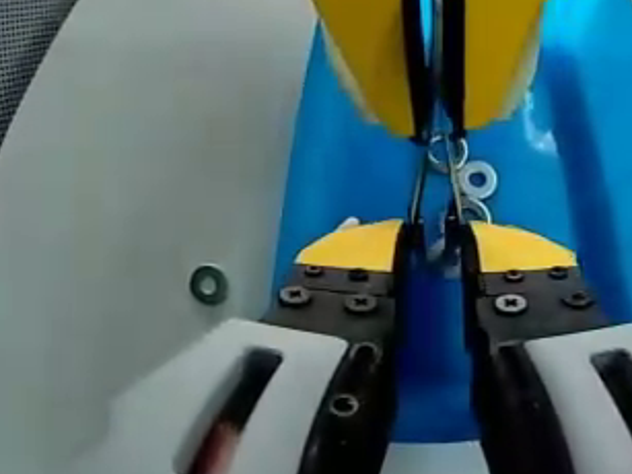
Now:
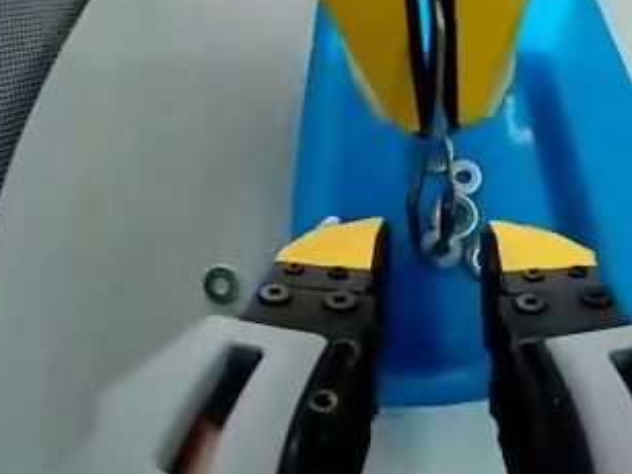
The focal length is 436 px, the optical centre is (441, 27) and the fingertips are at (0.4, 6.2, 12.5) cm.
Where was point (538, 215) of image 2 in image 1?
[553, 222]
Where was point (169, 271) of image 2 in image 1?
[157, 268]
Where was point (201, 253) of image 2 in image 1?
[192, 253]
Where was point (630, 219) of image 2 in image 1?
out of view
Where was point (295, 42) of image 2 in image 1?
[300, 28]
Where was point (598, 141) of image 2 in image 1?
[625, 146]
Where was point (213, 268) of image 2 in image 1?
[199, 267]
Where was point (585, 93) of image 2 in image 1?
[613, 92]
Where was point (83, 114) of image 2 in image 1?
[79, 97]
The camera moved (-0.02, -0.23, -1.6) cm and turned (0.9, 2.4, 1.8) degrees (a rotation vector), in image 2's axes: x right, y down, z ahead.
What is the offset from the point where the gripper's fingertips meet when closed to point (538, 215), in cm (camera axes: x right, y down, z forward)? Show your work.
In image 1: (553, 222)
Lens distortion: too large to triangulate
Depth by eye ~ 16.7 cm
Right of the camera ~ 4.0 cm
Down from the camera ~ 7.8 cm
From the fingertips = (right, down, depth) - fingertips = (4.0, 7.8, 16.7) - (0.4, 6.2, 12.5) = (3.6, 1.6, 4.2) cm
Between the fingers? no
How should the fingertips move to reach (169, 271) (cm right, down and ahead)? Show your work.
In image 1: (157, 268)
Lens distortion: too large to triangulate
Depth by eye ~ 13.1 cm
Right of the camera ~ -11.0 cm
Down from the camera ~ 9.9 cm
From the fingertips = (right, down, depth) - fingertips = (-11.0, 9.9, 13.1) - (0.4, 6.2, 12.5) = (-11.4, 3.7, 0.6) cm
Between the fingers? no
